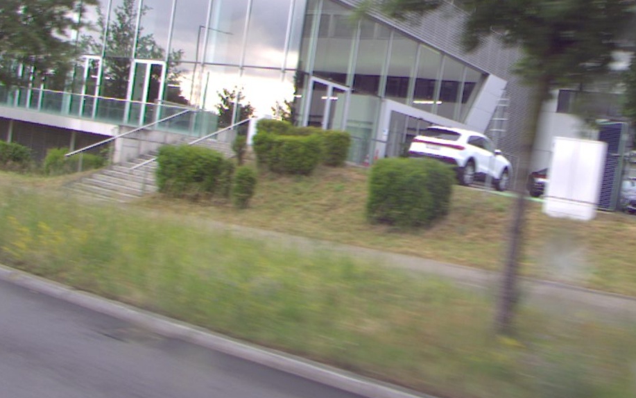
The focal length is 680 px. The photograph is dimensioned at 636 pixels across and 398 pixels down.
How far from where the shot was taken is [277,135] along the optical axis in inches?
791

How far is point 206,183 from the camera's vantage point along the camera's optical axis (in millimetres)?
18258

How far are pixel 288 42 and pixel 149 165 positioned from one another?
9.00 meters

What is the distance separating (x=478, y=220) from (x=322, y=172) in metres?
5.82

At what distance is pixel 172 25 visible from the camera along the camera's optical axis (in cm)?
3405

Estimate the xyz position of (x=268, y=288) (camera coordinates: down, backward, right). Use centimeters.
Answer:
(93, -756, -50)

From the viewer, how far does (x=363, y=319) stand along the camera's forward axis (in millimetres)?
7025

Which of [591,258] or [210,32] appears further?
[210,32]

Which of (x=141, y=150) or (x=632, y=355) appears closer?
(x=632, y=355)

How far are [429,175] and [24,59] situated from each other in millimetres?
8318

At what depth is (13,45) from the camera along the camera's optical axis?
13.7 meters

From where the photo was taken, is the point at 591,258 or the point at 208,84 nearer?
the point at 591,258

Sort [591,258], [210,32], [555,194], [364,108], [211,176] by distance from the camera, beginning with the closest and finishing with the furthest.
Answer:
[591,258]
[555,194]
[211,176]
[210,32]
[364,108]

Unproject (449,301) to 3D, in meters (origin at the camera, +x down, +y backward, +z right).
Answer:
(1.16, -7.86, 1.54)

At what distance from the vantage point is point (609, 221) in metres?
14.5

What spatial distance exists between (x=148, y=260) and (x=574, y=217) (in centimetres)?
967

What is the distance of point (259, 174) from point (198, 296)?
12.6 meters

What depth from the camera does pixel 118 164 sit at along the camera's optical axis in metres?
23.5

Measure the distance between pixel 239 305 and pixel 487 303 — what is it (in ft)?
9.47

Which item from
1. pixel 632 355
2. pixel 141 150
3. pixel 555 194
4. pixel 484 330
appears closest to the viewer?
pixel 632 355

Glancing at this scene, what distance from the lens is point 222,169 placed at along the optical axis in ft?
60.2

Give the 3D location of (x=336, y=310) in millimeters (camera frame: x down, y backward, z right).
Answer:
(1143, -7348, 218)

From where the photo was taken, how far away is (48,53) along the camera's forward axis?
50.0ft
